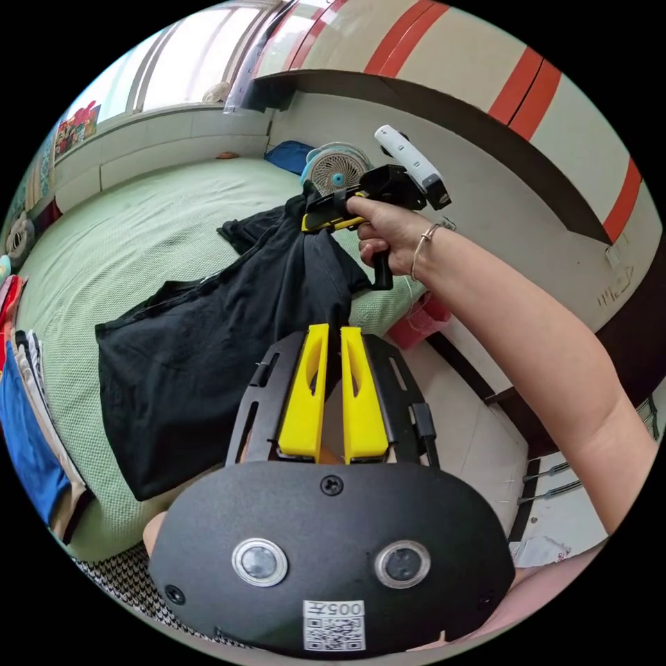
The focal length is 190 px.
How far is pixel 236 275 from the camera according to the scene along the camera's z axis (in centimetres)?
38.6

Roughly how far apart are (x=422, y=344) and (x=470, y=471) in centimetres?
96.3

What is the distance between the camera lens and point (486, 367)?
1.199m

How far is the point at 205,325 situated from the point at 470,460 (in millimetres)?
1556

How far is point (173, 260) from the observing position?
38.0cm

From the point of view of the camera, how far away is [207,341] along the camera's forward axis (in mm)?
310

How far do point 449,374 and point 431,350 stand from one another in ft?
0.763

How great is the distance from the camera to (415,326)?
41.06 inches

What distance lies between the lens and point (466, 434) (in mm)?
1067

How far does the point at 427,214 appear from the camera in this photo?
855 millimetres

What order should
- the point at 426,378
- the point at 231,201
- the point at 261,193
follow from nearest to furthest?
the point at 231,201 < the point at 261,193 < the point at 426,378

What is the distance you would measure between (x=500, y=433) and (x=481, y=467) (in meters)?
0.442

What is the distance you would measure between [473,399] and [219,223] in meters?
1.851

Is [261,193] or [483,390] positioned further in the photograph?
[483,390]

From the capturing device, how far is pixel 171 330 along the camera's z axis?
28.5 centimetres

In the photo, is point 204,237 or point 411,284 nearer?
point 204,237

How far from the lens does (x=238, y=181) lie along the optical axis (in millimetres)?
741

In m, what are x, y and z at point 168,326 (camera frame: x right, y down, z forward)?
(-0.319, -0.021, 0.287)

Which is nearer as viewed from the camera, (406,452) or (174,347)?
(406,452)

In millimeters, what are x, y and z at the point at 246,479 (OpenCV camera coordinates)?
(-27, 43, 46)

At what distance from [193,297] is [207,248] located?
199 millimetres

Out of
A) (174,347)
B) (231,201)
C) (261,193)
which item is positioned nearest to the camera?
(174,347)

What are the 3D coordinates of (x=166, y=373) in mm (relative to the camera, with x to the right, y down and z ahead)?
(-293, 62, 253)
